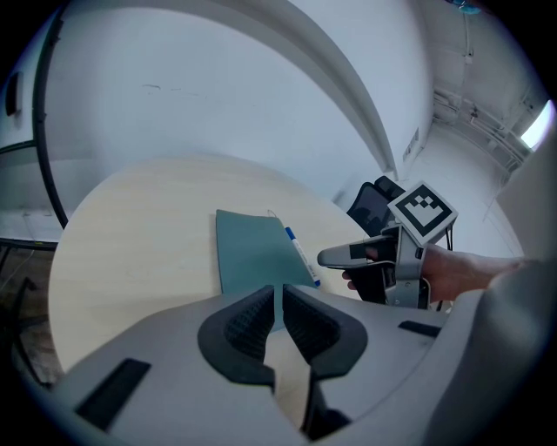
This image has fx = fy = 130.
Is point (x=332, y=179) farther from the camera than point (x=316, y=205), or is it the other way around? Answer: Point (x=332, y=179) sits farther back.
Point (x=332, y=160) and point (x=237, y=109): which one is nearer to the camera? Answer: That would be point (x=237, y=109).
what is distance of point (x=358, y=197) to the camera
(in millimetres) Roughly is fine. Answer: Somewhere near 1231 mm.
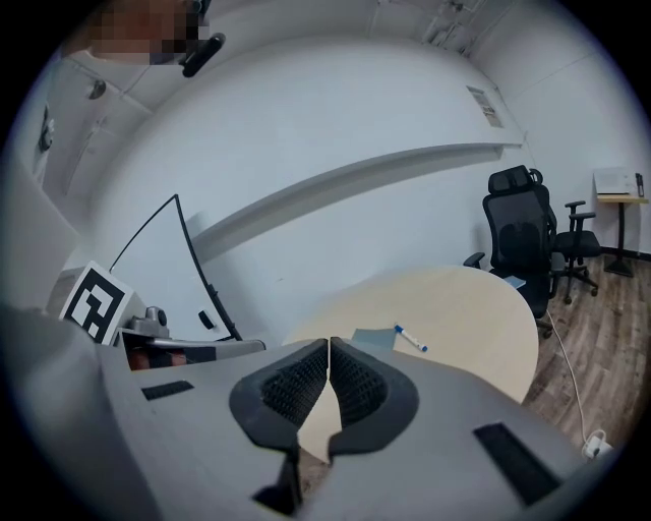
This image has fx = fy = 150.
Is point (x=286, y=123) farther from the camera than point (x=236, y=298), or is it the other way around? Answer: Point (x=236, y=298) sits farther back.
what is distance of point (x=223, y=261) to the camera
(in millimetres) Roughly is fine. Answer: Somewhere near 1050 mm.
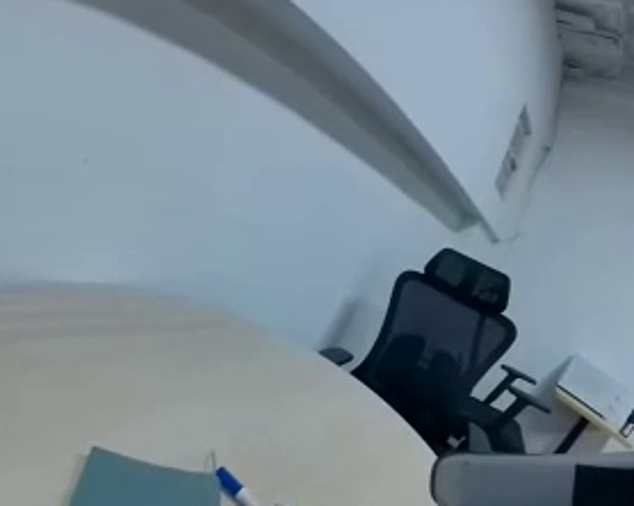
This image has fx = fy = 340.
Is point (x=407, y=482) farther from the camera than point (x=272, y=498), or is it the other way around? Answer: Point (x=407, y=482) sits farther back.
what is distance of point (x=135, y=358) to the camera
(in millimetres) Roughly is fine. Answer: Somewhere near 519 mm.
